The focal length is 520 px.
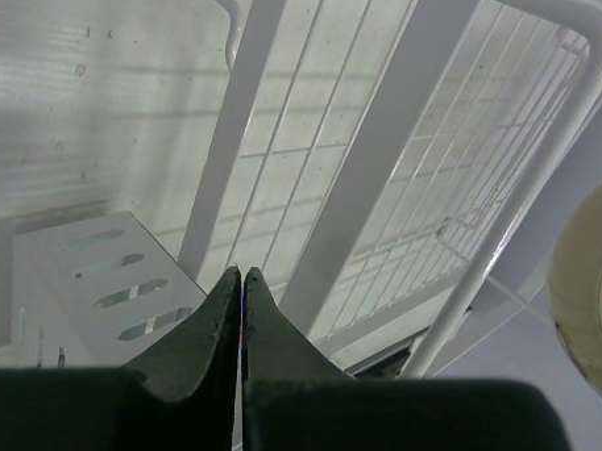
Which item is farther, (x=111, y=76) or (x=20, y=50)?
(x=111, y=76)

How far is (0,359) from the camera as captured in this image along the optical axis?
0.749ft

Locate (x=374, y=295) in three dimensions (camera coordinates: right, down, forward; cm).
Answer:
(7.5, 7.1, 53.3)

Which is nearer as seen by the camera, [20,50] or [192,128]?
[20,50]

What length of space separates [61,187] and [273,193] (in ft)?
0.424

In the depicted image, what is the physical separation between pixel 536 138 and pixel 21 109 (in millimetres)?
562

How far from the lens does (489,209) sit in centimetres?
63.0

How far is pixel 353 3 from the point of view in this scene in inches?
9.73

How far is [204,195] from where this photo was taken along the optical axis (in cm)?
18.3

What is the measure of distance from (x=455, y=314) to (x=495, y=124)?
398 mm

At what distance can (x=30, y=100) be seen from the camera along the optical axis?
16.6 centimetres

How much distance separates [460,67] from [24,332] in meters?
0.315

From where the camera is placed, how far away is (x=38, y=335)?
0.185 metres

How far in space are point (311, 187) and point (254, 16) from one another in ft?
0.576

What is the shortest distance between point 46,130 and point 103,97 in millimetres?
24

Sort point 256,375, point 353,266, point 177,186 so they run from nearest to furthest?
point 256,375, point 177,186, point 353,266

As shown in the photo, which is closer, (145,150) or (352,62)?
(145,150)

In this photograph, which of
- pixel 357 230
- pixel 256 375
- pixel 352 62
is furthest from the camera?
pixel 352 62

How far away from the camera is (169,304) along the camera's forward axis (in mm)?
177

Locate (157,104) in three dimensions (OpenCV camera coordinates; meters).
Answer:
(-0.058, -0.049, 0.203)

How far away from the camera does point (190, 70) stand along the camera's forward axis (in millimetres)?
204

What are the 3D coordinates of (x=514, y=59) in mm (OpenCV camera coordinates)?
(172, -134, 420)

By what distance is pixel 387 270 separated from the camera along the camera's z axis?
1.686 feet
